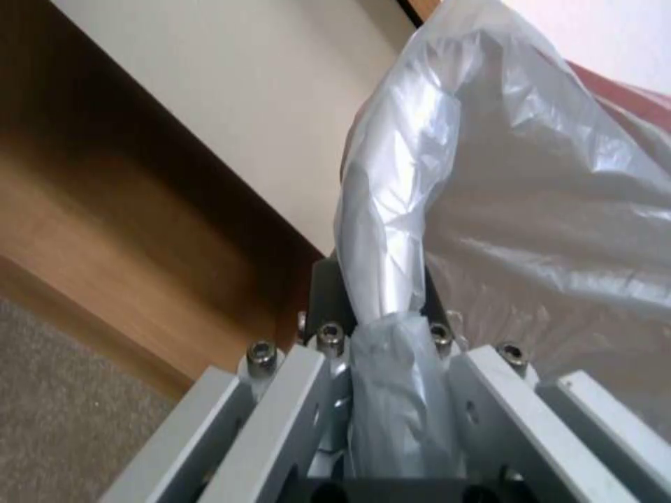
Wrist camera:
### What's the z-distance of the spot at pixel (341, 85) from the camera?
About 22.5 centimeters

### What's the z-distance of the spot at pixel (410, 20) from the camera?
About 20.5 centimeters

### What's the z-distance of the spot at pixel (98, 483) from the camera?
About 34.2 centimeters

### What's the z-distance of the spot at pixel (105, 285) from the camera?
About 37.0 centimeters

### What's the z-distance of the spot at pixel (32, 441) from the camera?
About 32.3 centimeters

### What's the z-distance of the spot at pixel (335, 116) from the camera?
About 23.5 centimeters

